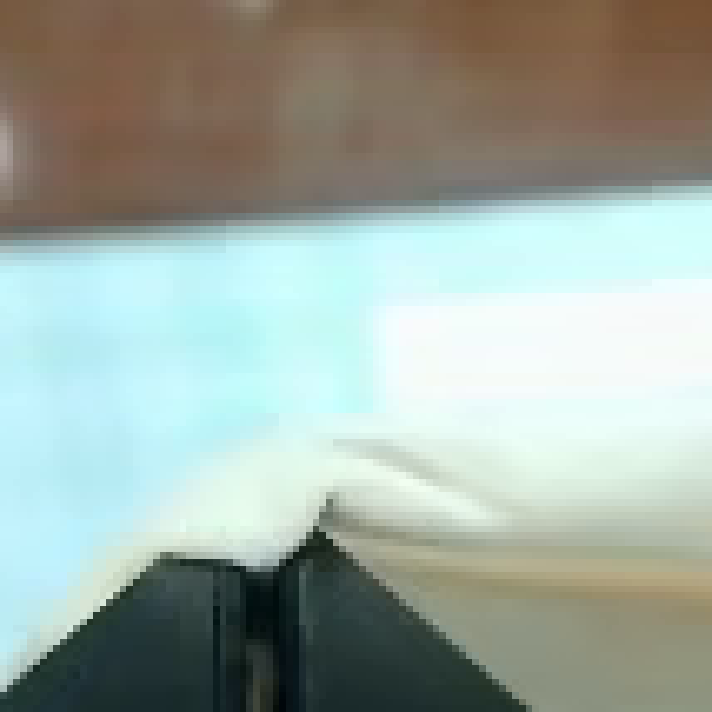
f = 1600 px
[request] How far from the camera would you say pixel <36, 262> is?
[reply] 83.2 cm
[request] Range to pixel <23, 542>?
[reply] 72.6 cm
[request] depth from camera for pixel <342, 156>
[reply] 91.6 cm
[request] Which has the lower depth value, pixel <9, 76> or pixel <222, 402>?
[reply] pixel <222, 402>
[request] What's the z-distance of pixel <502, 269> from the camera?
[reply] 87.9 cm
[request] Let me know the depth of pixel <409, 16>.
[reply] 100.1 cm
[request] What distance separates pixel <502, 269> from pixel <9, 76>?
[reply] 30.6 cm
